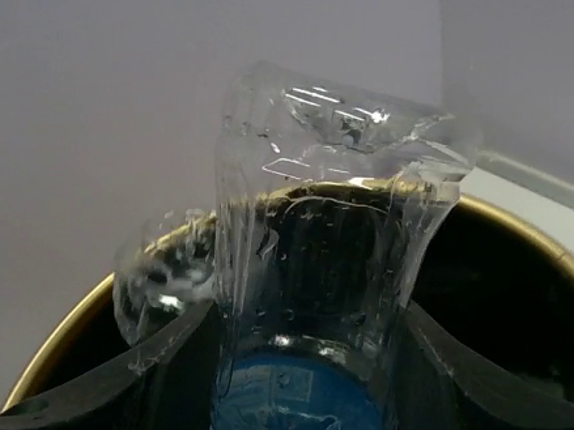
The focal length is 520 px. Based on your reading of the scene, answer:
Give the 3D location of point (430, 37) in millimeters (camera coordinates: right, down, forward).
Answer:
(164, -202, 587)

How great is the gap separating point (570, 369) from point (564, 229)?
36.9 centimetres

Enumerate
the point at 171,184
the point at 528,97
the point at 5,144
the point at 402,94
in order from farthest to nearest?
1. the point at 402,94
2. the point at 528,97
3. the point at 171,184
4. the point at 5,144

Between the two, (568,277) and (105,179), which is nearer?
(568,277)

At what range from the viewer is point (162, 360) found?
0.321 ft

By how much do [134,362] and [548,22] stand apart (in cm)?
50.7

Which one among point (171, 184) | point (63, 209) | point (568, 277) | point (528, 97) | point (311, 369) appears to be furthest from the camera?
point (528, 97)

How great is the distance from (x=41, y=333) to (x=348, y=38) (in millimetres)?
393

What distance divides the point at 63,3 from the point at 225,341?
31.0cm

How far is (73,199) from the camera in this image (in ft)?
1.37

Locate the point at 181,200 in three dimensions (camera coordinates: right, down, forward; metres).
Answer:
(-0.095, -0.013, 0.478)

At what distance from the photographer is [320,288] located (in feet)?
0.46

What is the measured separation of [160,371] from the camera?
0.306ft

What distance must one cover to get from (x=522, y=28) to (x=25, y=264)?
1.621 ft

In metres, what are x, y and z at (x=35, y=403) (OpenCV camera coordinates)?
(-0.038, 0.029, 0.080)

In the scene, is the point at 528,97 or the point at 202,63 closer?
the point at 202,63

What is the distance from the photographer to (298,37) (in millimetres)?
483

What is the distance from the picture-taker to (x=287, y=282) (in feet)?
0.46

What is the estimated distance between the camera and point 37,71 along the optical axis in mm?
368

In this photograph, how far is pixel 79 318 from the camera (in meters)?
0.21

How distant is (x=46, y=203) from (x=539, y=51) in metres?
0.47

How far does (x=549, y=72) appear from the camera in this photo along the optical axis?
19.61 inches

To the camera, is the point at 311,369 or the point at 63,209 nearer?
the point at 311,369
